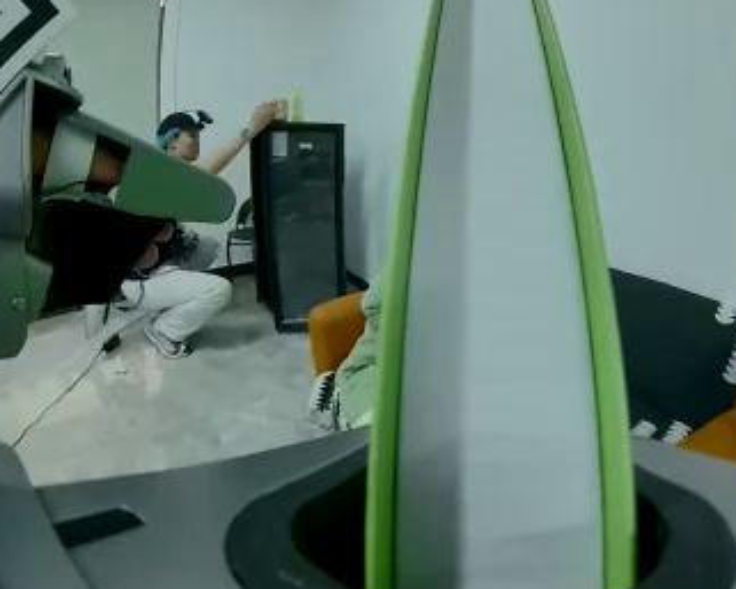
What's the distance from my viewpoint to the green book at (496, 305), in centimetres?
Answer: 7.0 centimetres
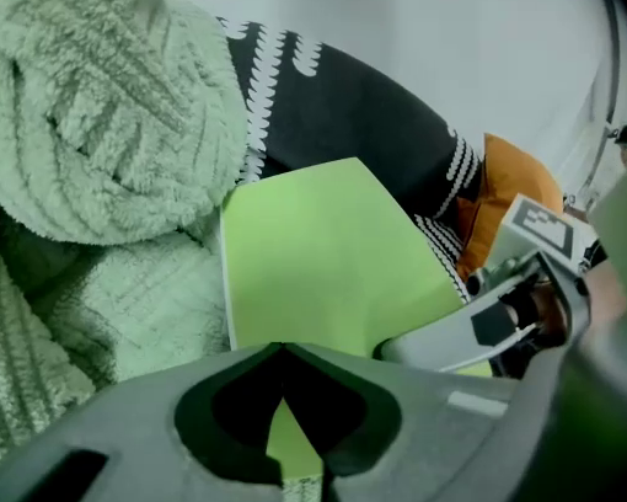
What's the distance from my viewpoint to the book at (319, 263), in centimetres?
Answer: 13.8 centimetres
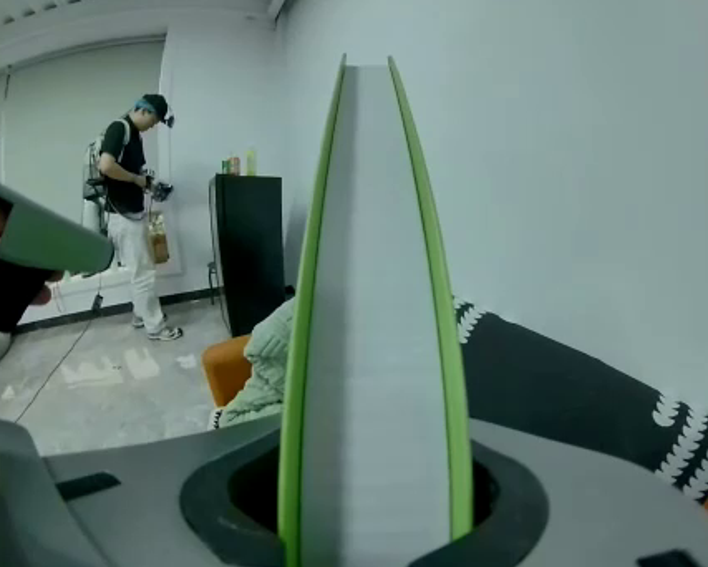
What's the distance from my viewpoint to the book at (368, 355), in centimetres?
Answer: 7.1 centimetres
